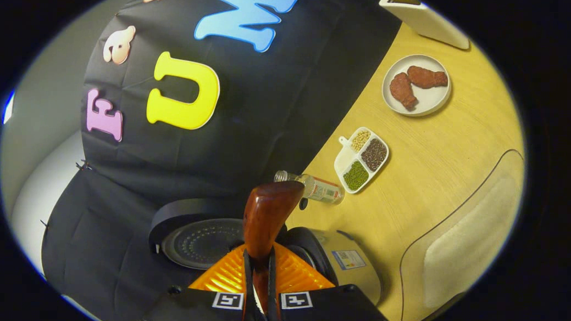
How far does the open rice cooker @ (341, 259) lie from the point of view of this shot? 22.0 cm
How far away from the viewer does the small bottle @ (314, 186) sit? 43.4 cm
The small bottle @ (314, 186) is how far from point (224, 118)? 45.0 cm
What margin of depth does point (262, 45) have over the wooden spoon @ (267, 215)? 40.8 cm
